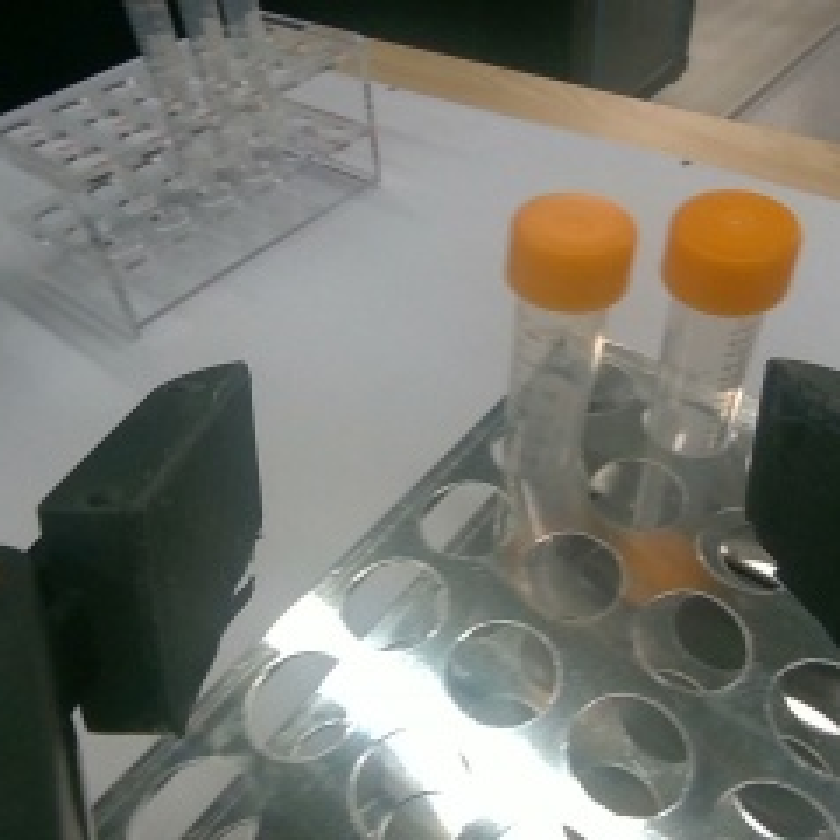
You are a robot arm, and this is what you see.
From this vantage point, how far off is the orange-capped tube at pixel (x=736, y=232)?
About 12.1cm
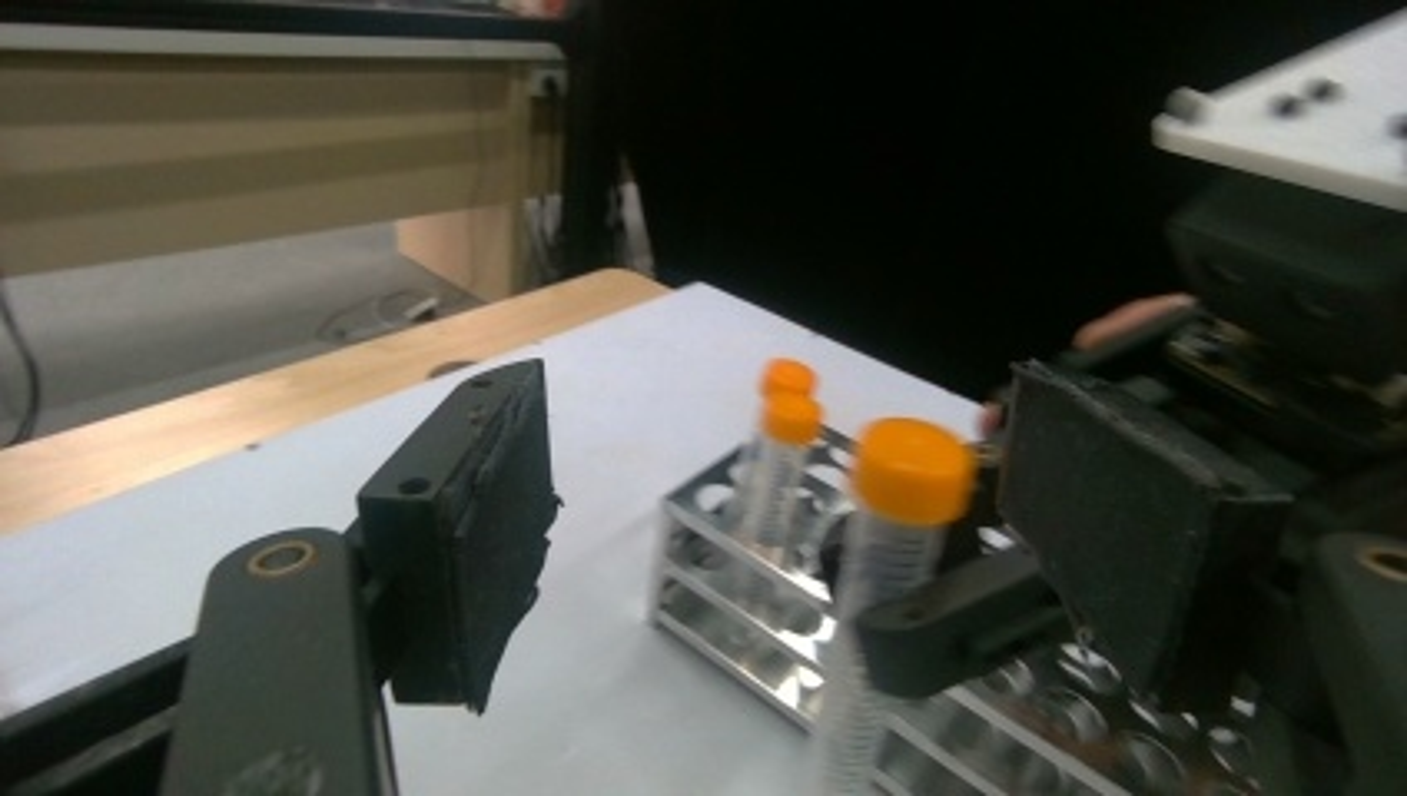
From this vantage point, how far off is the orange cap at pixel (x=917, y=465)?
About 12.5cm
